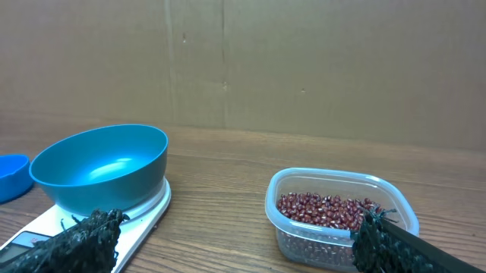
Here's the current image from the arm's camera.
Suppose the right side of the image were blacked out. Would the bowl @ (99, 171) be hidden?
a: yes b: no
Answer: b: no
To hold on to the white scale @ (44, 227) for as long as possible while panning, which way should the camera go, left or right?
a: left b: right
Answer: a: left
